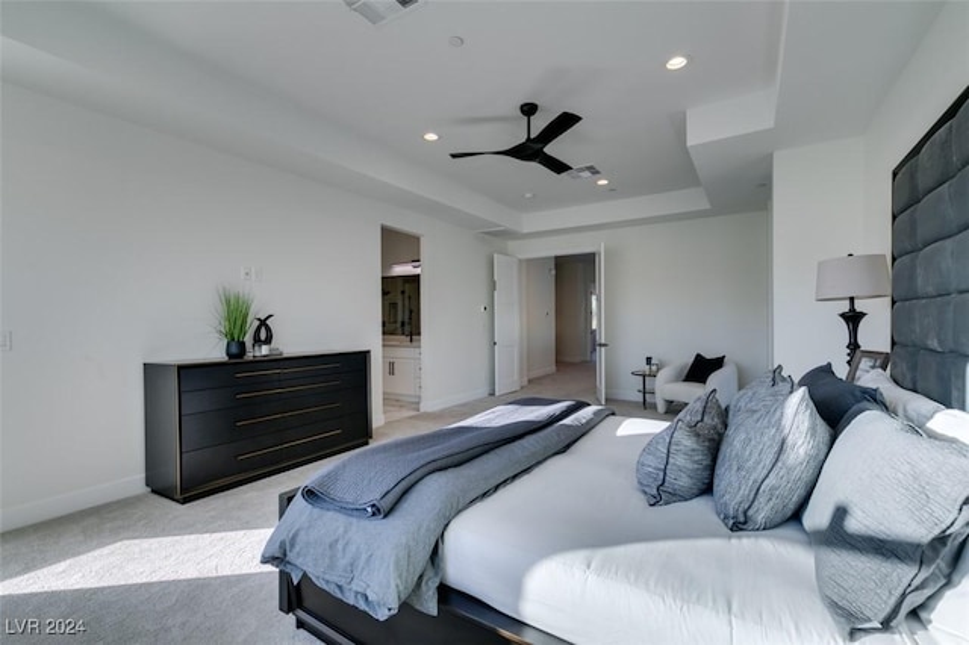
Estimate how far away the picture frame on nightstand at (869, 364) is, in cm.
259.0
